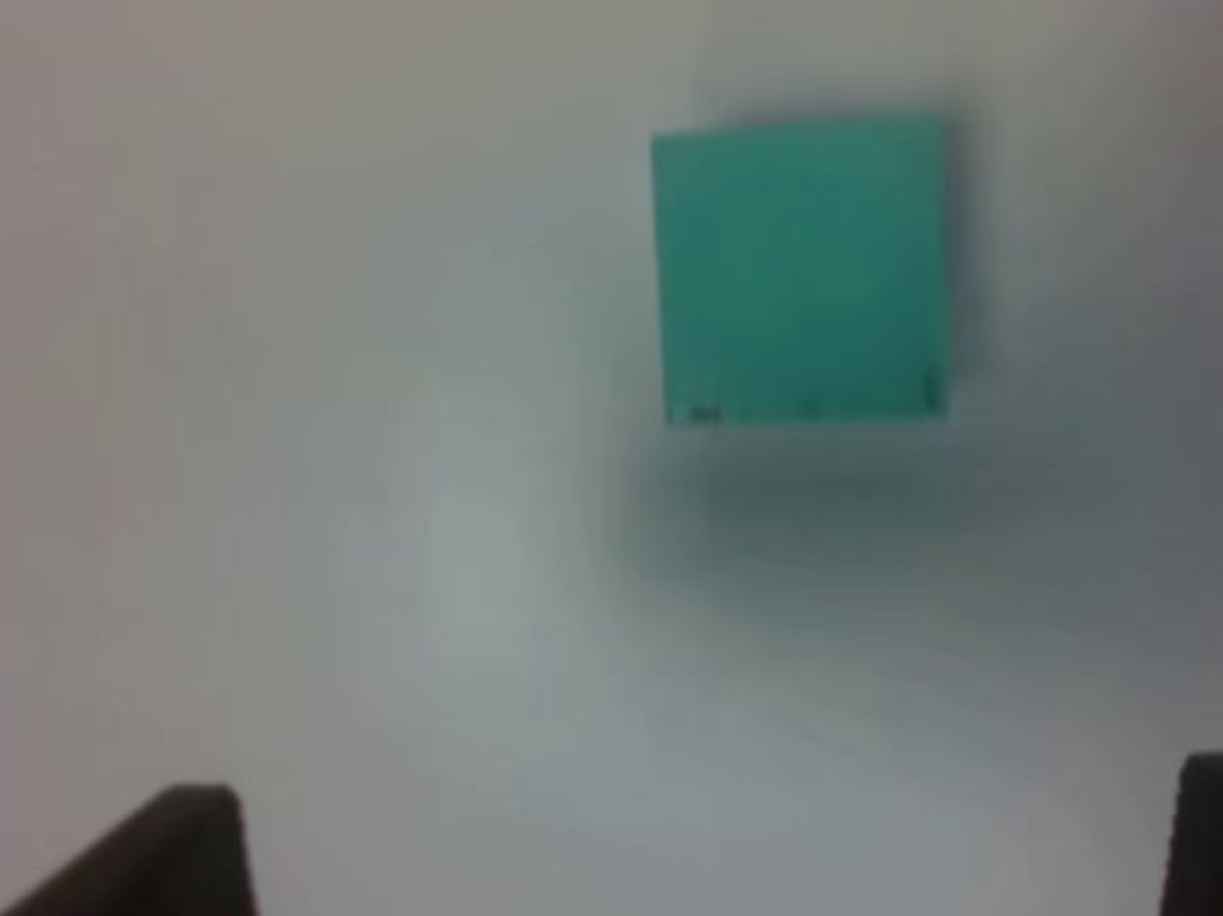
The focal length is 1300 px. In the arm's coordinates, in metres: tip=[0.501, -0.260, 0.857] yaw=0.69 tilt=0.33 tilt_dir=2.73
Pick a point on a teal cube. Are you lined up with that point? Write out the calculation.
Teal cube: at (804, 271)
Spot straight below the gripper: (763, 630)
Gap right in the image ≈ 0.008 m
Gap up in the image ≈ 0.058 m
Image right, in the arm's axes = (cos(yaw), sin(yaw)) = (cos(0.69), sin(0.69)) = (0.771, 0.637)
Image up, in the arm's axes = (-sin(yaw), cos(yaw)) = (-0.637, 0.771)
Move = gap right · image right + gap up · image up = 0.008 · (0.771, 0.637) + 0.058 · (-0.637, 0.771) = (-0.031, 0.050) m
New position = tip + move = (0.501, -0.260) + (-0.031, 0.050) = (0.470, -0.210) m
Distance to move = √((-0.031)² + 0.050²) = 0.059 m
Lined up (within 0.02 m)? 0.059 ≥ 0.02, so no
